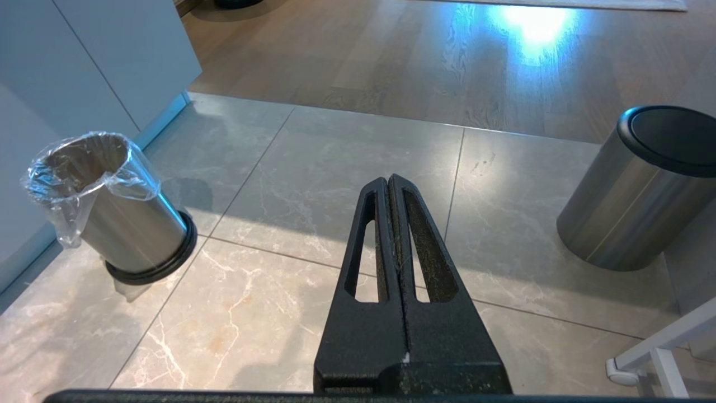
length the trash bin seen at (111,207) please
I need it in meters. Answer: 0.366 meters
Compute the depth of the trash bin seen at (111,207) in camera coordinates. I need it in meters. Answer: 0.697 meters
